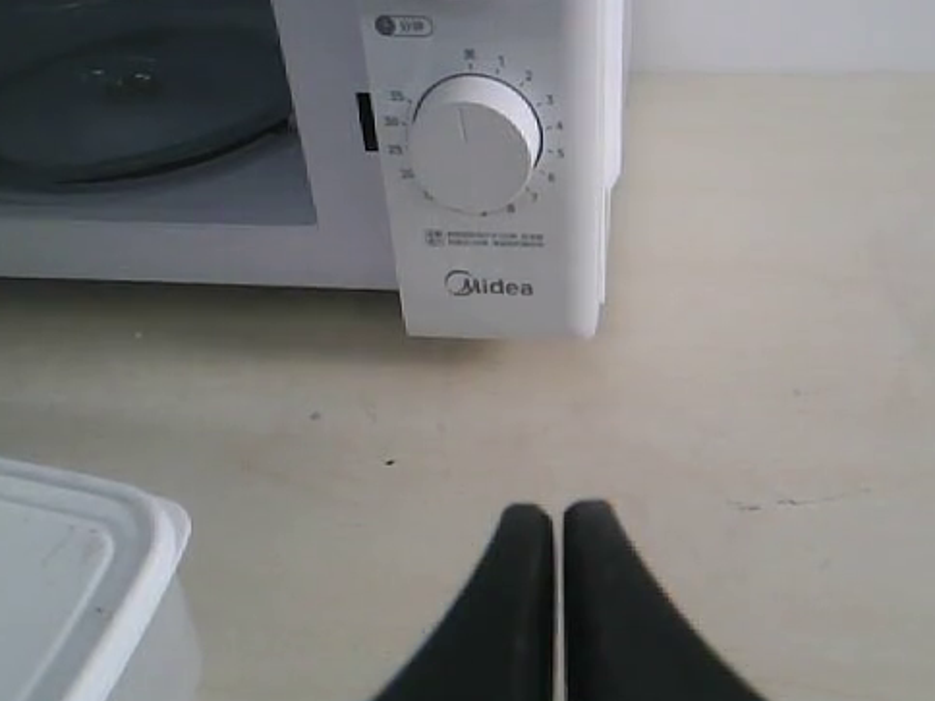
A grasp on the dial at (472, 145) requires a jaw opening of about 0.04 m.
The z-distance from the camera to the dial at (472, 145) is 0.32 m.
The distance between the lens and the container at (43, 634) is 0.24 m.
